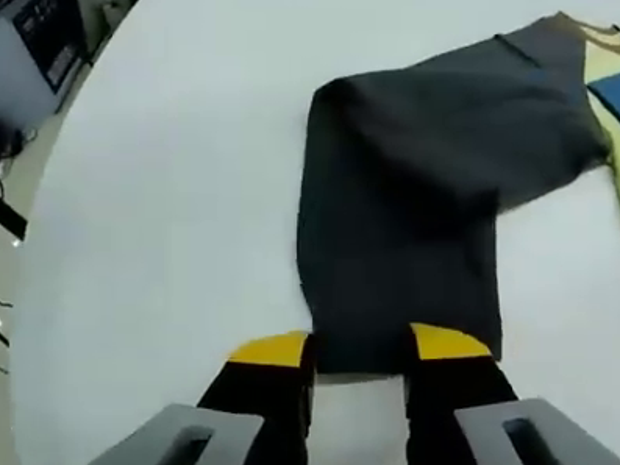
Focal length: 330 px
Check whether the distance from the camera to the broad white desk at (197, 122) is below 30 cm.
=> Yep
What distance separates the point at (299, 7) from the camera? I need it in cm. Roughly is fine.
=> Around 25 cm
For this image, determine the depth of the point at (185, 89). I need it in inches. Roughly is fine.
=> Around 8 in
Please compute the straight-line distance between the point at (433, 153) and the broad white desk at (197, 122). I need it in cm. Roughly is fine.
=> Around 14 cm
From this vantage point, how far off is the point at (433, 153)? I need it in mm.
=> Around 158 mm
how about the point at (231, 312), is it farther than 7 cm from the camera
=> Yep
